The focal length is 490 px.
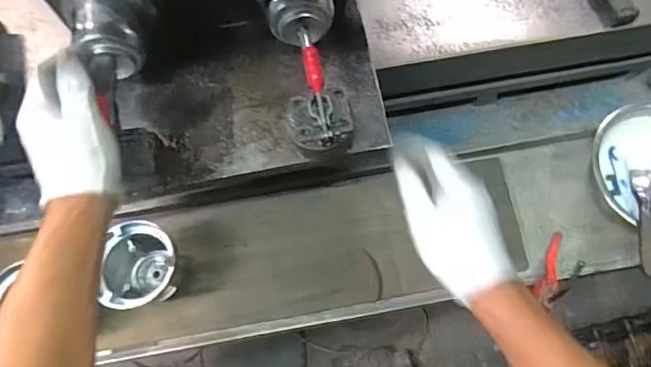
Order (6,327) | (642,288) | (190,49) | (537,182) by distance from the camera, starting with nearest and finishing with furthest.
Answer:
(6,327) < (190,49) < (537,182) < (642,288)

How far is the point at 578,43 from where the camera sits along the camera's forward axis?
0.63 m

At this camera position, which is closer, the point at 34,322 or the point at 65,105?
the point at 34,322

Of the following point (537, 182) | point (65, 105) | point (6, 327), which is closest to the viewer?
point (6, 327)

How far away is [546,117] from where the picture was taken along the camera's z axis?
0.73 m

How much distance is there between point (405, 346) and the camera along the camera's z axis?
1287mm

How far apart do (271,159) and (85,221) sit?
20.2cm

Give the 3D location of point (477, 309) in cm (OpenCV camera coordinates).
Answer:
(11.8, 9.7, 37.2)

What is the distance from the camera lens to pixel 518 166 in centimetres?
64.9

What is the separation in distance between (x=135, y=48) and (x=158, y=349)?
348mm

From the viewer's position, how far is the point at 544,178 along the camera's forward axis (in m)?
0.63

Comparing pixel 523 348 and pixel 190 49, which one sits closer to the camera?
pixel 523 348

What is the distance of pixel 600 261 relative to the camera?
1.900 ft

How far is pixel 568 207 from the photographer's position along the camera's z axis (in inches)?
24.25

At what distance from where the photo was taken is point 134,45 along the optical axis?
515mm

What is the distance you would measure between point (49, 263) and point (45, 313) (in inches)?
1.33

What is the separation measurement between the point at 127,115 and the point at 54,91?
16.1 cm

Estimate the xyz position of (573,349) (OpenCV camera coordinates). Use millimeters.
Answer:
(184, 123, 352)

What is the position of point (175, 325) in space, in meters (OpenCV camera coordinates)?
(-0.178, 0.170, 0.597)

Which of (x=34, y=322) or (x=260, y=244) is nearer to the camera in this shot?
(x=34, y=322)

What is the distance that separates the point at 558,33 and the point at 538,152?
0.16 m

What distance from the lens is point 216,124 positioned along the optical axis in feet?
1.78

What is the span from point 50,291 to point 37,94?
15.2cm
